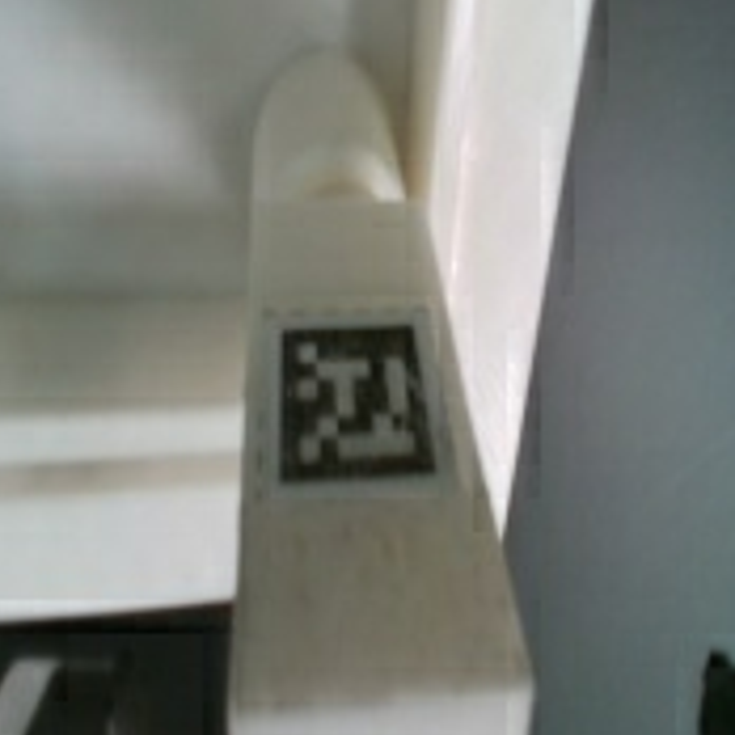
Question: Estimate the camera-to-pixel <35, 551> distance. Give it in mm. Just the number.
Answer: 151

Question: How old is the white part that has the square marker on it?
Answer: I can't tell its age from a photo.

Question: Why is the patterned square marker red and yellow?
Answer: It isn't; it's black and white.

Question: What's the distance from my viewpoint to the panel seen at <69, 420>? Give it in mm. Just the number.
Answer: 144

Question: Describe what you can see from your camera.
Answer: A blurry close view shows a pale, block-like part with a rounded top end and a square black-and-white marker stuck on it. White surfaces and ledges are to the left, with a dark area below them. A plain grey surface fills the right side, next to a bright white strip.

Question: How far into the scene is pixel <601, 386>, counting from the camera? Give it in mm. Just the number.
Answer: 196

